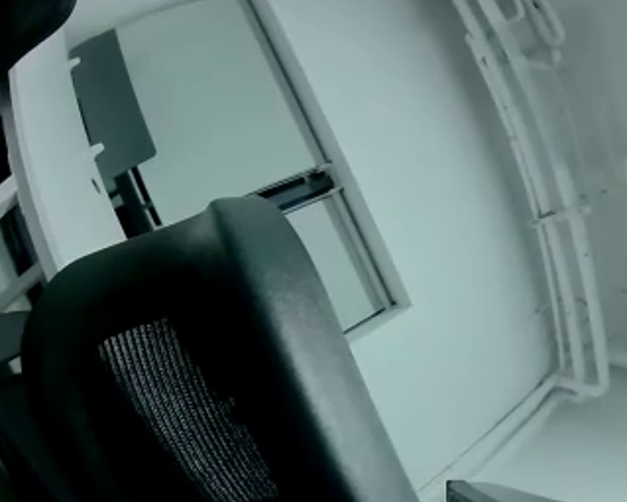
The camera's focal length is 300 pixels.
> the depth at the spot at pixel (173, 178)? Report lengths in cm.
About 144.0 cm.
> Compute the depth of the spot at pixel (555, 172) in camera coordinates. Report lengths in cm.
About 132.8 cm.
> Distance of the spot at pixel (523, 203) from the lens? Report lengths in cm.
About 175.1 cm.
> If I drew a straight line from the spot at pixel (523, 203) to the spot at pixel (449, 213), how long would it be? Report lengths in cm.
About 69.1 cm.
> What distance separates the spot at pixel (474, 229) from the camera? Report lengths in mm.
About 1611 mm.
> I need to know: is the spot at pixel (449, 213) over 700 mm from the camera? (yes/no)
Yes.
